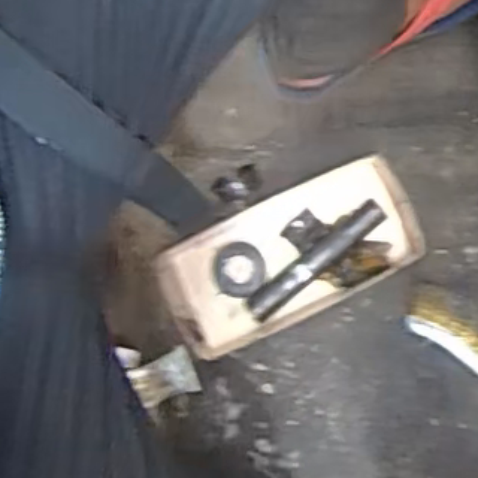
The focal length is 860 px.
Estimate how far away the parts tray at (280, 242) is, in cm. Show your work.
Edge pixels: (167, 312), (409, 202)
Physical span ≈ 25.3 cm
Span in the image = sqrt((409 - 167)^2 + (312 - 202)^2) = 266 px
Depth = focal length * physical span / span in the image = 860 * 25.3 / 266 = 81.8 cm
